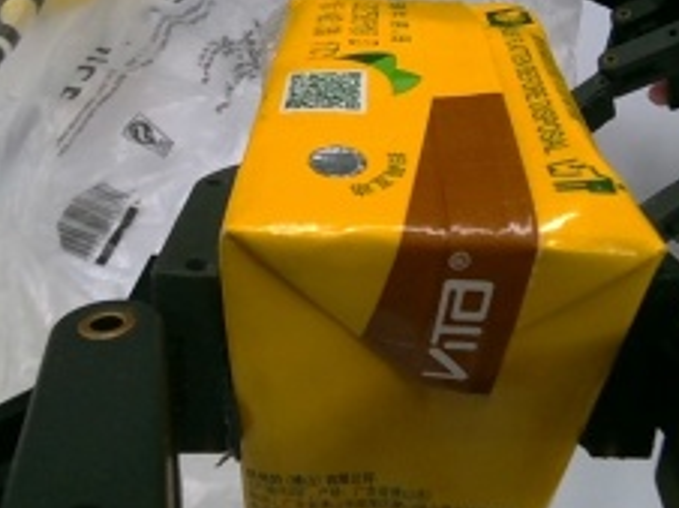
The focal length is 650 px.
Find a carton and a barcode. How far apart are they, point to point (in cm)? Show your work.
Carton: pixel (437, 284), depth ≈ 6.8 cm
Barcode: pixel (94, 214), depth ≈ 27.7 cm
Gap in the image plane ≈ 10.9 cm
Depth gap = 27.7 − 6.8 = 20.9 cm
Straight-line distance = √(gap in the image plane² + depth gap²) = √(10.9² + 20.9²) = 23.6 cm
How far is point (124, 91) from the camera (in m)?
0.308
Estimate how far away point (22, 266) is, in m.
0.177
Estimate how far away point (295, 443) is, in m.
0.081
